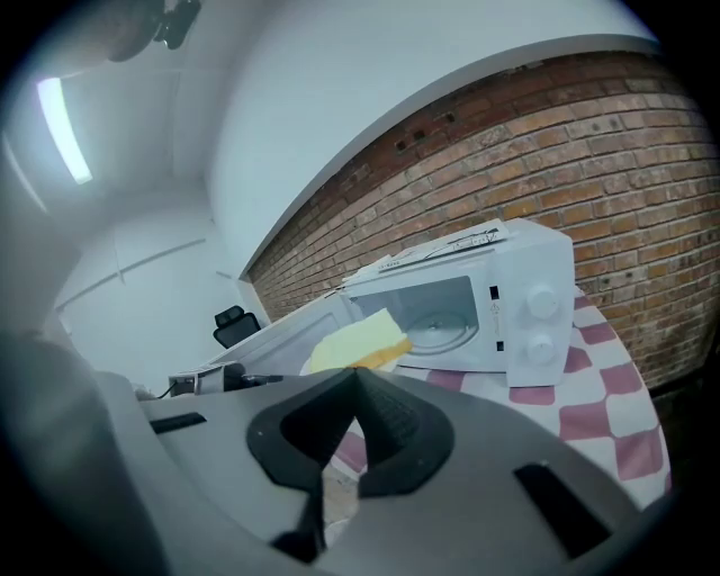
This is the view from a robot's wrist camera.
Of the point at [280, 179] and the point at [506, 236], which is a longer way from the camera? the point at [280, 179]
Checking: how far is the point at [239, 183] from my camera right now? approx. 41 in
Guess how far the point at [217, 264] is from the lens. approx. 75 in
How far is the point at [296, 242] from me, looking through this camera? approx. 43 in
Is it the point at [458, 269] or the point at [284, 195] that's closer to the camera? the point at [458, 269]
